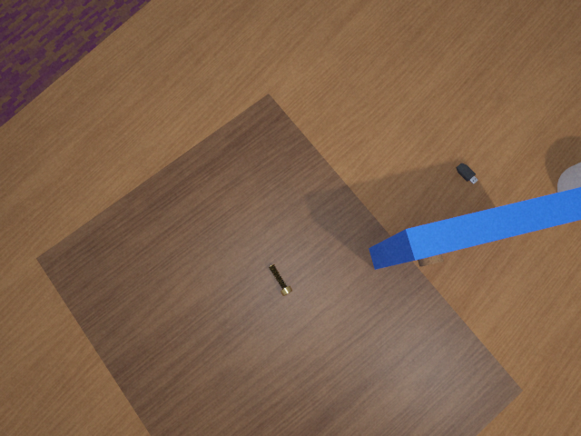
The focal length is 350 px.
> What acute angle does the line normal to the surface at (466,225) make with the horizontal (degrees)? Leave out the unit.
90
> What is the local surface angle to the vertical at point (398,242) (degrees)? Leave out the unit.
0
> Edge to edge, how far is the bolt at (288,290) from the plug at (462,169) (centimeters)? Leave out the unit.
24.3
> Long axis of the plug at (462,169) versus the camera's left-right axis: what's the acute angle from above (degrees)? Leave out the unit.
49
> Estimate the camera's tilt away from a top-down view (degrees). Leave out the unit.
12
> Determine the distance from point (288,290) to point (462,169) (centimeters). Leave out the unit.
25.1
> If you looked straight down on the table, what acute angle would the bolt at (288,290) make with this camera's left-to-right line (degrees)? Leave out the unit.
58
